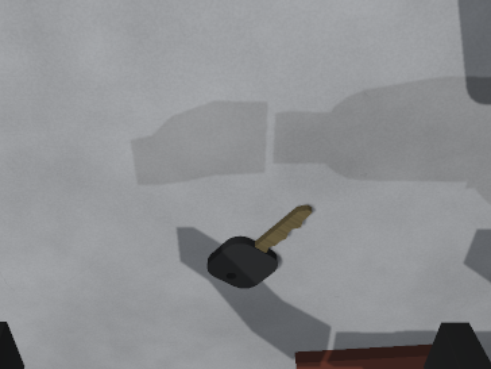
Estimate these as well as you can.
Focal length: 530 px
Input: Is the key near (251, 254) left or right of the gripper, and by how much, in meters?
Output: 0.010 m right
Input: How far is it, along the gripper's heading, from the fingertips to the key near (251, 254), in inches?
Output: 2.4 in
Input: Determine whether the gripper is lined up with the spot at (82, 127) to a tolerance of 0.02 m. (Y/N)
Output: N
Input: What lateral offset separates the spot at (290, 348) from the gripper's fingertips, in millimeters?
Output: 31 mm right
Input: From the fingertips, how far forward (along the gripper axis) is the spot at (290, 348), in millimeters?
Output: 67 mm
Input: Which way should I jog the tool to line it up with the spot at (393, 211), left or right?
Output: Right
